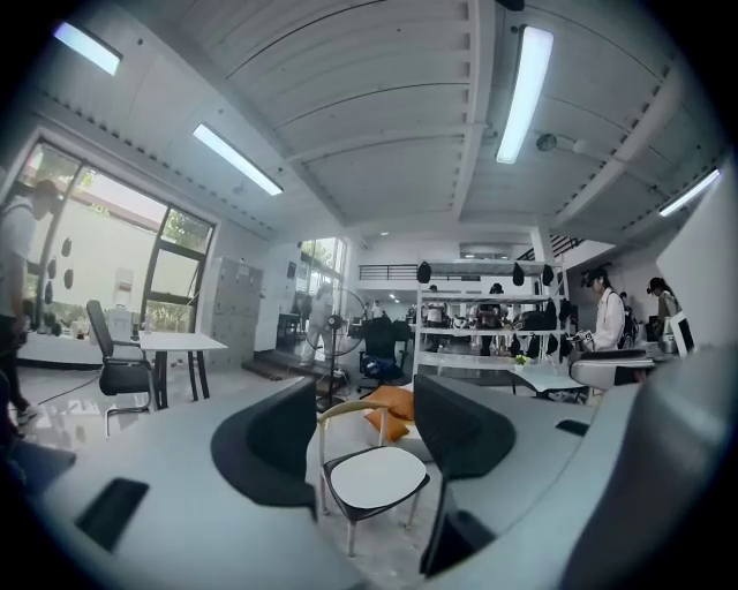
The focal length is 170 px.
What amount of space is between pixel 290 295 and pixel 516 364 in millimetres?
5057

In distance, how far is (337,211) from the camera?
292.7 cm

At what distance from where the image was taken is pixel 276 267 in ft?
13.773

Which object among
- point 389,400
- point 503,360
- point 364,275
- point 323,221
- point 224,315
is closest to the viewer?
point 389,400

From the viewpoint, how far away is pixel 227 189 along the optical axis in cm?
225.1

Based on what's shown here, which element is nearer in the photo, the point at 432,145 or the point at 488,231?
the point at 432,145

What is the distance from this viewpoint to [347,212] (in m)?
3.055

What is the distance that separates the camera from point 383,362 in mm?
2339

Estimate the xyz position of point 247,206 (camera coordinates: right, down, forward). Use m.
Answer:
(-2.289, -1.570, 2.803)

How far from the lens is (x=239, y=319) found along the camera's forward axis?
278.0 centimetres

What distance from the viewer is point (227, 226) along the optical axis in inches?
112.34

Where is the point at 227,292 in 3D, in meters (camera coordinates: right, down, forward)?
(-2.393, 0.066, 2.558)

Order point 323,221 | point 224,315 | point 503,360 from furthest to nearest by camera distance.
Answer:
point 323,221, point 224,315, point 503,360

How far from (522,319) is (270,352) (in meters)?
4.570

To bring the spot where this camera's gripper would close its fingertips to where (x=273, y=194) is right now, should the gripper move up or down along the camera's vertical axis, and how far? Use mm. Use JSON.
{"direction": "up", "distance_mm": 1296}

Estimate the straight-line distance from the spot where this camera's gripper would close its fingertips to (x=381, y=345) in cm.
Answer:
267.5

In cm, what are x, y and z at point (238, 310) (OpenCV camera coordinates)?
(-233.2, 40.5, 275.3)

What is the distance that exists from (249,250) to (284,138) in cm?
266.4

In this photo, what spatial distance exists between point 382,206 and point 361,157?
1067mm

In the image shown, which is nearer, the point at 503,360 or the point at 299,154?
the point at 299,154

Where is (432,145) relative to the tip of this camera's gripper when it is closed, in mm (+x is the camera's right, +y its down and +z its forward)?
(729, -1640, 1444)

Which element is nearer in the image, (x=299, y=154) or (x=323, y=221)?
(x=299, y=154)

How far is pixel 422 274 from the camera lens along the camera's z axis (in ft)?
6.922

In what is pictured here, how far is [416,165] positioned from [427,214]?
109.6cm

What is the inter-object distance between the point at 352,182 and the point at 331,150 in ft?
1.987

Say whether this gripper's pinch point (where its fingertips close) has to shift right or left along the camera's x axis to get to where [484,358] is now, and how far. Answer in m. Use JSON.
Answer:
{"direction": "right", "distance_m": 1.589}

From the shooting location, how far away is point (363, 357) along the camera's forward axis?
7.873ft
